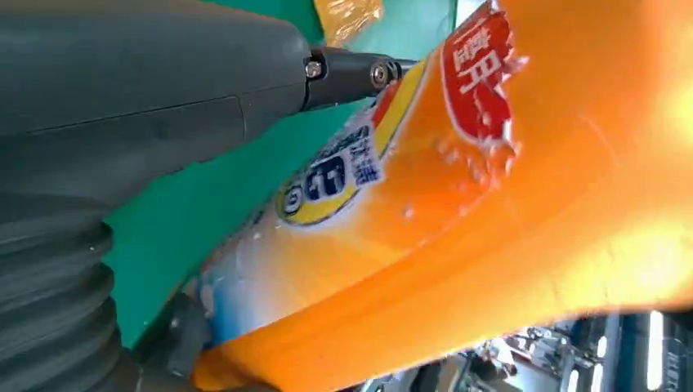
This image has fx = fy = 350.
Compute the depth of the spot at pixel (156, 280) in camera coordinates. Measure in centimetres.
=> 29.7
